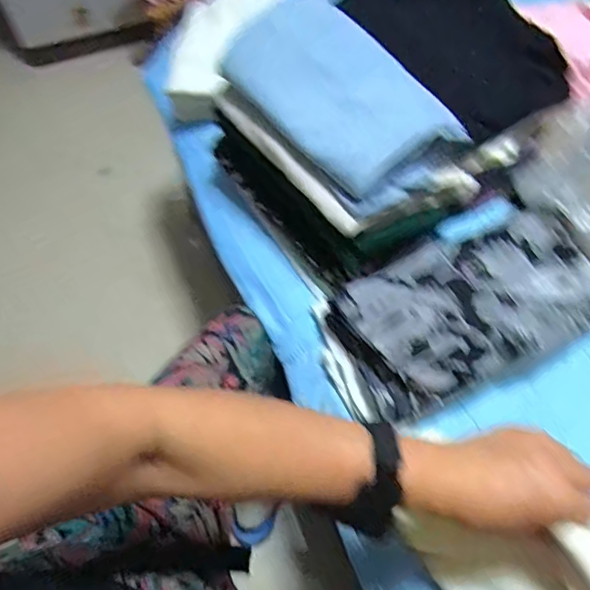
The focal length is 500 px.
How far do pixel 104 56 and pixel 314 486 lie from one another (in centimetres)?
181.8

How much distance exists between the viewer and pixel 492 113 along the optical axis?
0.791 m

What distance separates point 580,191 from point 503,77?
0.235 meters

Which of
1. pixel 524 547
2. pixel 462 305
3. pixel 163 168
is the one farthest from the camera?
pixel 163 168

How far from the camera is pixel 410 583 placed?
51.4 centimetres

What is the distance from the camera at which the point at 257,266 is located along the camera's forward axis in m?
0.710

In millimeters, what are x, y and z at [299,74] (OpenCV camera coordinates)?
(5, -243, 563)

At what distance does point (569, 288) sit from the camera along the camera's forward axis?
58.0cm

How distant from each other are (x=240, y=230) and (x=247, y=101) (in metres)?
0.187

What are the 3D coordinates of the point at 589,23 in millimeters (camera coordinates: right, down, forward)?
(454, -418, 778)

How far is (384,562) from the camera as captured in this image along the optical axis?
20.61 inches

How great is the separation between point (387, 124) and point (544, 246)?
25.5 centimetres

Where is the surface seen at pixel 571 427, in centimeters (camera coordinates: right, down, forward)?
(31.6, 15.2, 56.8)

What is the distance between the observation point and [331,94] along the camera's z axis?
22.34 inches

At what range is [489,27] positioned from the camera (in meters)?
0.701

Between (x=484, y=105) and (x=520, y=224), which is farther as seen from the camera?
(x=484, y=105)

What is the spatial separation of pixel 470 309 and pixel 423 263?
0.273 feet

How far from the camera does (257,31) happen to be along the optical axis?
0.576 meters

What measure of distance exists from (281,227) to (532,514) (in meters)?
0.449

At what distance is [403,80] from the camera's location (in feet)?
1.854

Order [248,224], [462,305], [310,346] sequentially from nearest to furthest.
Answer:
[462,305] → [310,346] → [248,224]

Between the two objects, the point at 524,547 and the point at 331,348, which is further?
the point at 331,348

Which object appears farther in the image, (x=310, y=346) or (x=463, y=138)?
(x=310, y=346)
